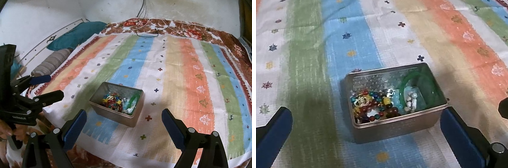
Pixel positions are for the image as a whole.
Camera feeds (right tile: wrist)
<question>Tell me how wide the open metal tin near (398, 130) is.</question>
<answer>11.1 centimeters</answer>
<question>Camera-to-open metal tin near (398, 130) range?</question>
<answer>25.6 centimeters</answer>
